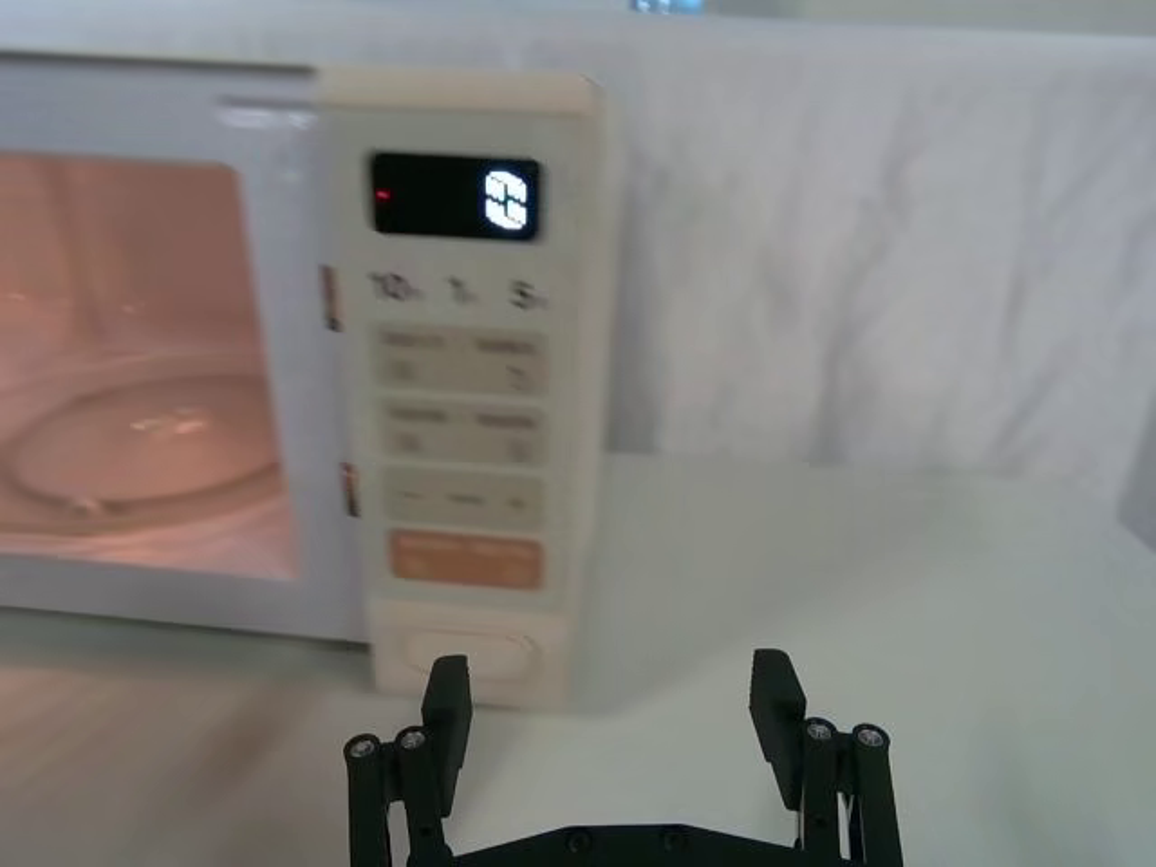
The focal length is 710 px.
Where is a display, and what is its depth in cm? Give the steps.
Position in the image: (423, 194)
Edges: (371, 191), (541, 201)
Size in the image = sqrt((541 - 371)^2 + (201 - 191)^2) = 170 px
Actual size: about 5.1 cm
Distance from the camera = focal length * actual size / size in the image = 710 * 5.1 / 170 = 21.3 cm
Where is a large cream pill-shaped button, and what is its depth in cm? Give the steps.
Position in the image: (499, 658)
Edges: (403, 649), (534, 660)
Size in the image = sqrt((534 - 403)^2 + (660 - 649)^2) = 131 px
Actual size: about 5.4 cm
Distance from the camera = focal length * actual size / size in the image = 710 * 5.4 / 131 = 29.3 cm
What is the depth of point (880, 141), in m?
0.519
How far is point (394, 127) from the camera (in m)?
0.203
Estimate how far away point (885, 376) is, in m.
0.594
